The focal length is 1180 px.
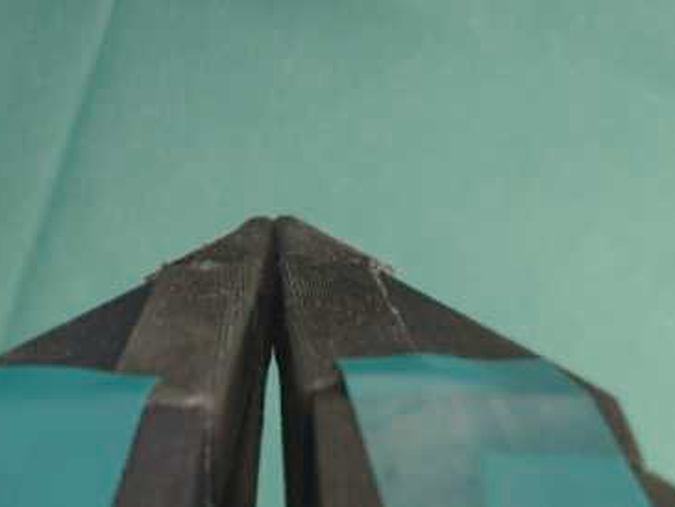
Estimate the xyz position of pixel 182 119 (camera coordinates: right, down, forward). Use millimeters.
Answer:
(-40, -35, 303)

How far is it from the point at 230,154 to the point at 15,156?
0.057 metres

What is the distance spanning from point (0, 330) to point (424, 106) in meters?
0.129

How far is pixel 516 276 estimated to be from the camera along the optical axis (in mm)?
317

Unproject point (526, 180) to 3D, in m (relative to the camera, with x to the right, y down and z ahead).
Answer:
(0.049, -0.019, 0.311)

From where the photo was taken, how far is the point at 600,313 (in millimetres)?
321

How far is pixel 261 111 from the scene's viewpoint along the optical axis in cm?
30.3

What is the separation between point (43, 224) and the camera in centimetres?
30.9

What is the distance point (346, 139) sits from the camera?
0.306 meters

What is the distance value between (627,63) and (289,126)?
88 millimetres

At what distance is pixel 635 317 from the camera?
321 millimetres

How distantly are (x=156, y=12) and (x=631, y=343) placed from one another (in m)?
0.154

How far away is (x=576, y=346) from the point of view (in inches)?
12.73

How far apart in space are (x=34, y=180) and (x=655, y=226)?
16.4 cm

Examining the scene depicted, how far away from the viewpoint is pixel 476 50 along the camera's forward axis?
0.301 metres

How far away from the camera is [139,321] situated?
0.100 metres

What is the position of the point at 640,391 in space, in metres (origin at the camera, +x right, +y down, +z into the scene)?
(0.082, 0.037, 0.327)

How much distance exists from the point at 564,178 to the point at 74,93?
0.425ft
